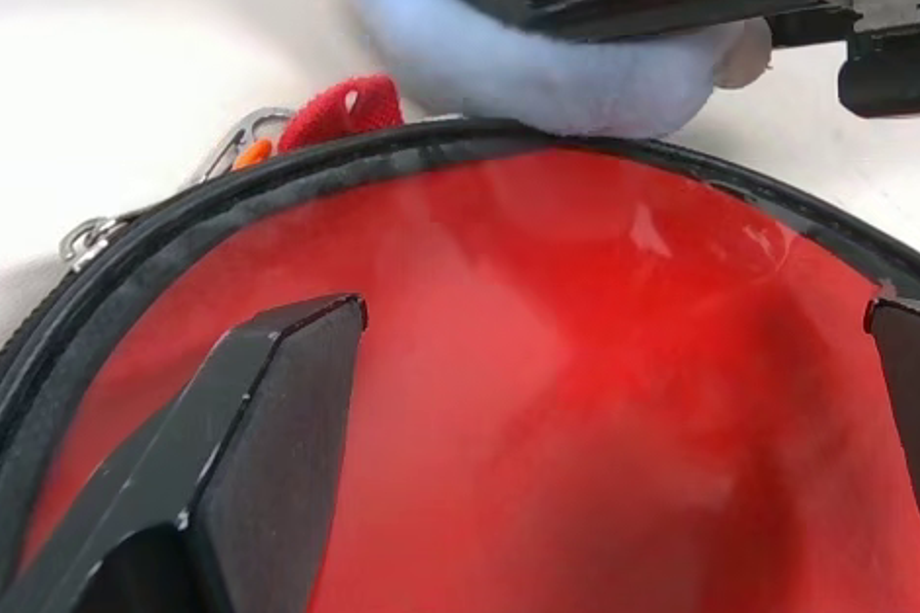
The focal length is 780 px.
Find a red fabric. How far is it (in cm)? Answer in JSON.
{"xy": [325, 118], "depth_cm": 15.8}
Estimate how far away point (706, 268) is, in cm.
14.5
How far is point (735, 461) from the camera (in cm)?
12.0
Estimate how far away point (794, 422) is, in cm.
12.6
